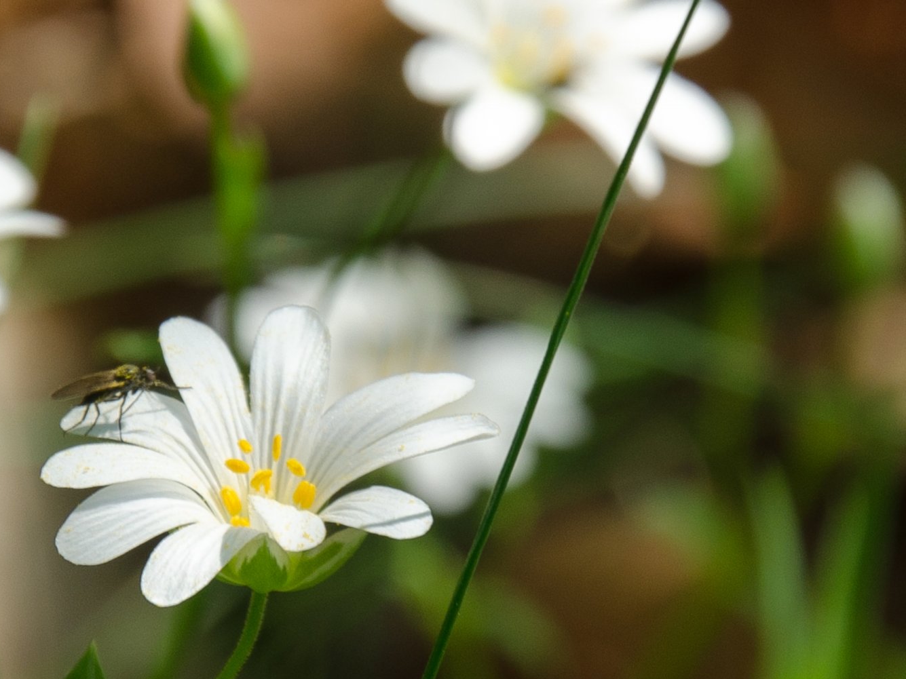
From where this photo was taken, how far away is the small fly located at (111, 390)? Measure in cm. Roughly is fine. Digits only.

9

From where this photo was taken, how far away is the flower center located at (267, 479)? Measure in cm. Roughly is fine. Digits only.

9

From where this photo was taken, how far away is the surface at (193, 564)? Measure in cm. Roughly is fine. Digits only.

8

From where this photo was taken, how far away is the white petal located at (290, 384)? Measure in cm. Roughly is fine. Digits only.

9

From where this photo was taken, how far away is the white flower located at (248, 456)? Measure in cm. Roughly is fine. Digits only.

9

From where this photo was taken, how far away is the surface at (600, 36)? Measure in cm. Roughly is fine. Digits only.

12

